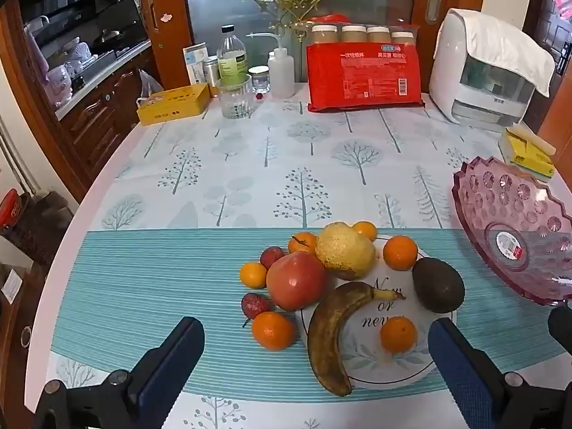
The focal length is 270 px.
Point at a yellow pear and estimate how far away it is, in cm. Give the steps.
Position in the image: (345, 253)
Opposite edges: (320, 232), (369, 270)
Size in the image = √((369 - 320)² + (270 - 232)²) = 62 px
Real size ≈ 6.9 cm
Depth = focal length · real size / size in the image = 270 · 6.9 / 62 = 30.0 cm
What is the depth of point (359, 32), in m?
0.457
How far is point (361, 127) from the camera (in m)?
0.528
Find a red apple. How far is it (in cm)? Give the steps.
Position in the image: (296, 280)
Opposite edges: (268, 291), (325, 270)
Size in the image = √((325 - 268)² + (291 - 270)²) = 61 px
Real size ≈ 6.4 cm
Depth = focal length · real size / size in the image = 270 · 6.4 / 61 = 28.3 cm
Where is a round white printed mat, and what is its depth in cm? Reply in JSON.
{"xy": [399, 369], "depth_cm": 27.3}
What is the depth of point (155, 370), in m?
0.071
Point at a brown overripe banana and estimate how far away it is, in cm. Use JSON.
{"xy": [333, 338], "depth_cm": 26.8}
